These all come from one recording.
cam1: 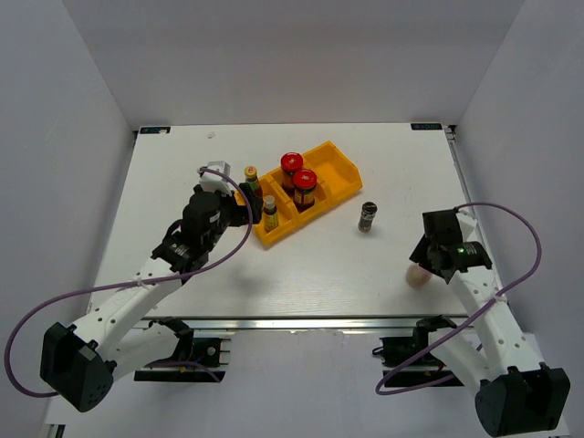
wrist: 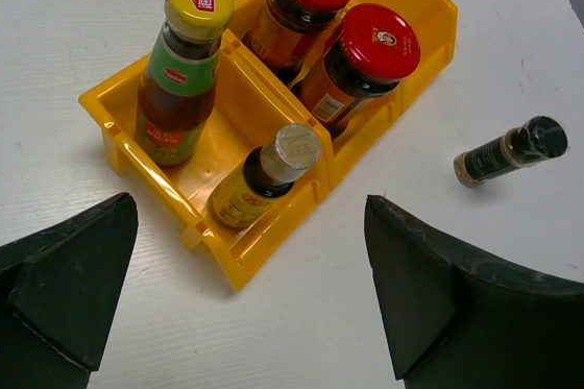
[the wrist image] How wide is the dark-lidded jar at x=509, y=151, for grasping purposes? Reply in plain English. That'd be about 4 cm.
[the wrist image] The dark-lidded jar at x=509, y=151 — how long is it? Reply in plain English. Roughly 11 cm.
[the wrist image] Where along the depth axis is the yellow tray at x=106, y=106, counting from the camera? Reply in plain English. Depth: 29 cm.
